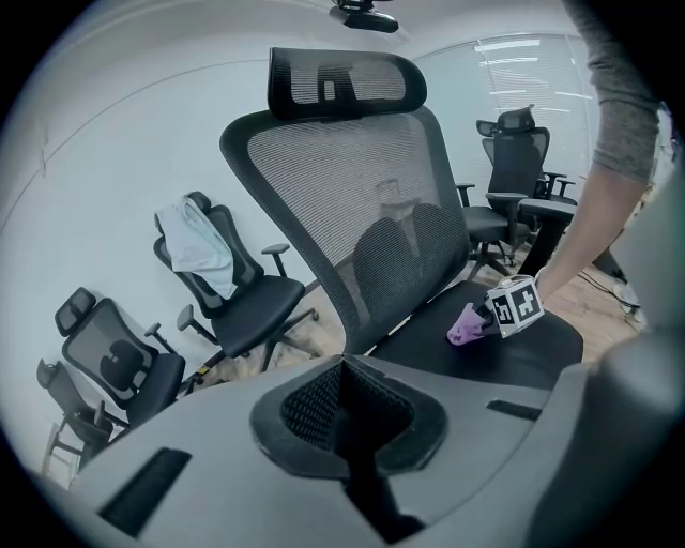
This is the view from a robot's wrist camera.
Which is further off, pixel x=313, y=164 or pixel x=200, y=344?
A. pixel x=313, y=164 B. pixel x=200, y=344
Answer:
B.
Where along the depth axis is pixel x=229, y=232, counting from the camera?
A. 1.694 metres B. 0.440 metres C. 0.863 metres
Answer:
C.
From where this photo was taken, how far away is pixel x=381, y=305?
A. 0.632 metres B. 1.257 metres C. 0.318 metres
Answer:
C.
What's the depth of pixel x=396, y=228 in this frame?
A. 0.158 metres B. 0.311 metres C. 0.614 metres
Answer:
B.
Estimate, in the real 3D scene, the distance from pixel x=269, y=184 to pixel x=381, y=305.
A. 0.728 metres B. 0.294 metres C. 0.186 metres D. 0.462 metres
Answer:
B.
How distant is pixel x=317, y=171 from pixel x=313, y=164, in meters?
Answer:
0.015 metres
